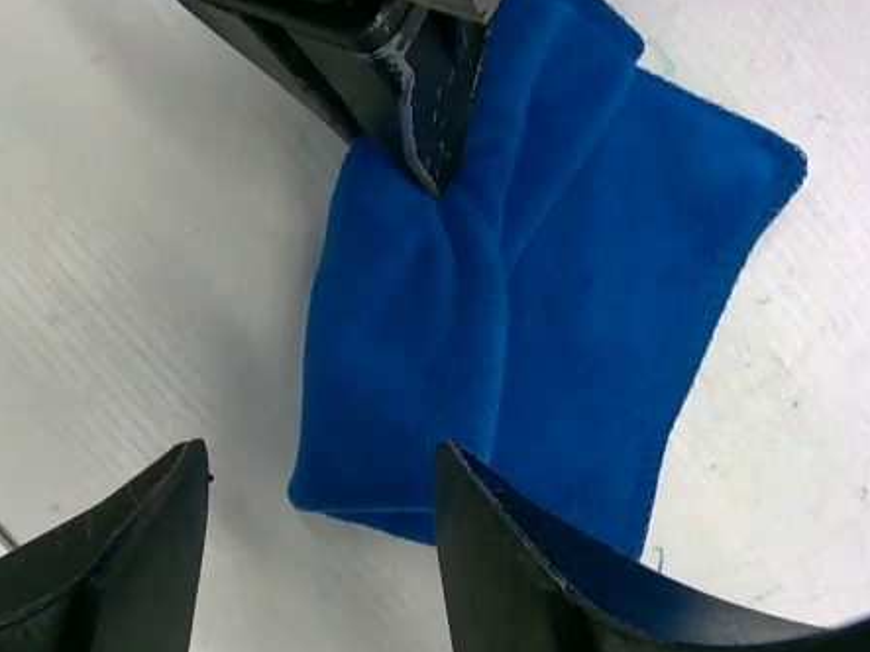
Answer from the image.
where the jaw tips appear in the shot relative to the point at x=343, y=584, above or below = Above.
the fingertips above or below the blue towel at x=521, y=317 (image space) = Below.
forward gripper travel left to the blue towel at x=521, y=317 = 6.9 cm.
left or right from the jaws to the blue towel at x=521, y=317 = Right.
